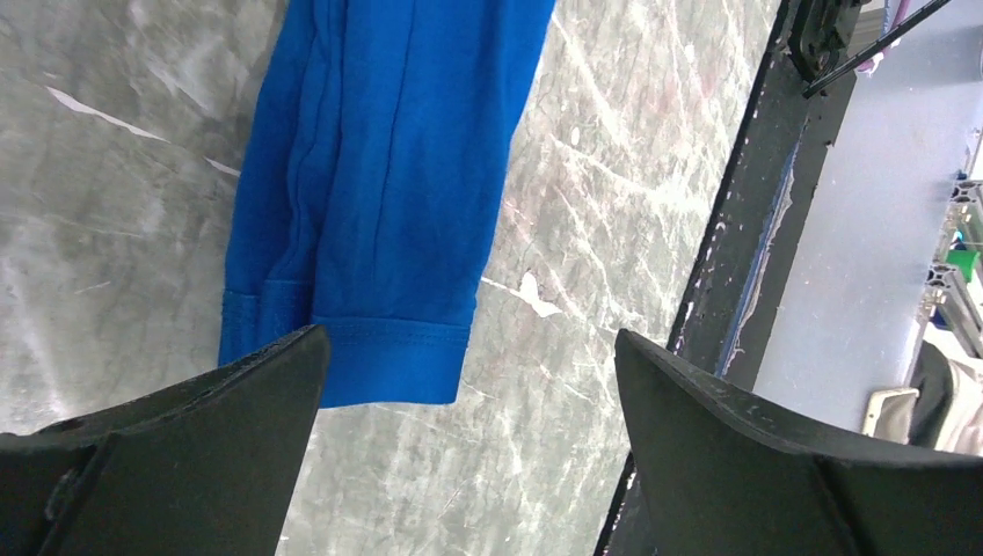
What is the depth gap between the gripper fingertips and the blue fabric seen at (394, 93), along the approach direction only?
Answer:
Approx. 7.6 cm.
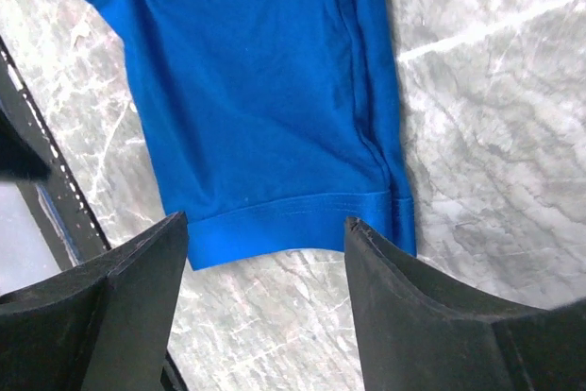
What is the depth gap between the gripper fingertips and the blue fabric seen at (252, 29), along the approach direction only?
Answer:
Approx. 10.9 cm.
